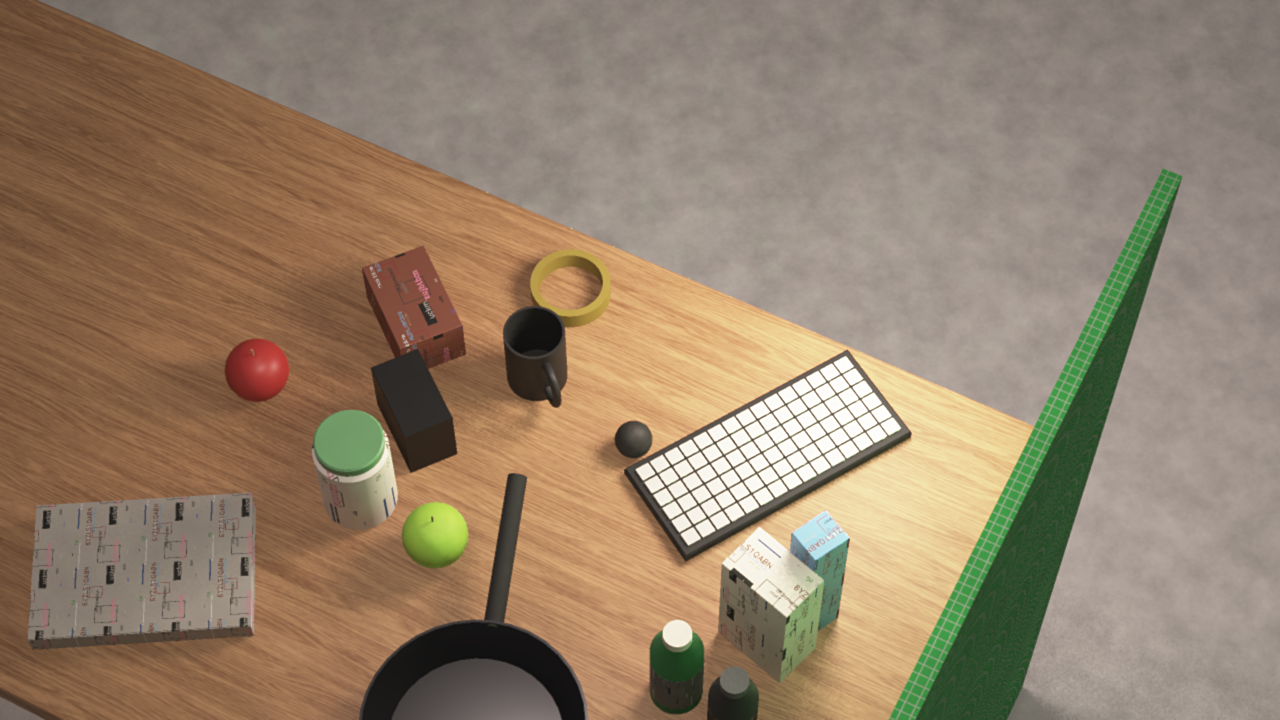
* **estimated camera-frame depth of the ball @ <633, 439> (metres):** 2.8
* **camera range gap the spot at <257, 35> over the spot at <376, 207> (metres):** 1.0
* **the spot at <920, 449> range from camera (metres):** 2.8
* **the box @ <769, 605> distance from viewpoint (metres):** 2.5
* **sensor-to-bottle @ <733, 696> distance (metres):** 2.5
